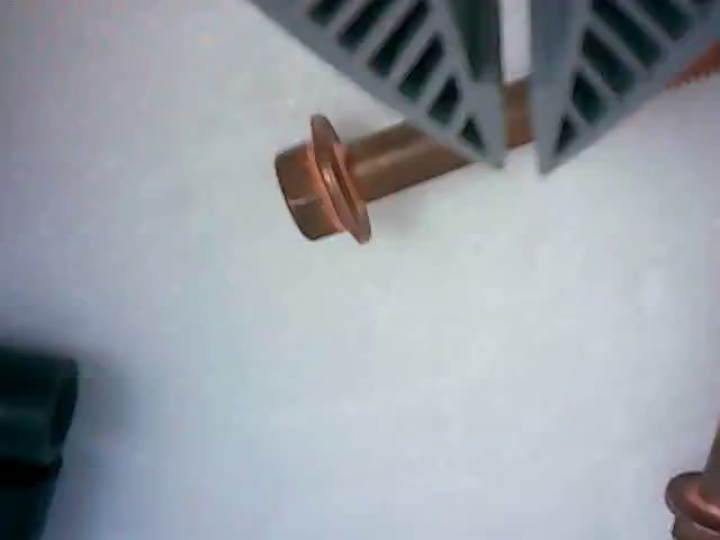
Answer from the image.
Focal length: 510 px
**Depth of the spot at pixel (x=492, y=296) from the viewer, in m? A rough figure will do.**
Approx. 0.19 m

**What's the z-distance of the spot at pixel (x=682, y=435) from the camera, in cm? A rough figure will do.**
Approx. 16 cm

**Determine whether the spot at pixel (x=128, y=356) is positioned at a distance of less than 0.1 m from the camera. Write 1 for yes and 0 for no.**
0

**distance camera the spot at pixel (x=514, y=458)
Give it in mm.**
Approx. 165 mm

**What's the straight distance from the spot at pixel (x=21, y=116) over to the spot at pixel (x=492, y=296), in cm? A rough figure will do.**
Approx. 23 cm

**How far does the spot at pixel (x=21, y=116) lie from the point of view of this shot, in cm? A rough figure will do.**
Approx. 24 cm

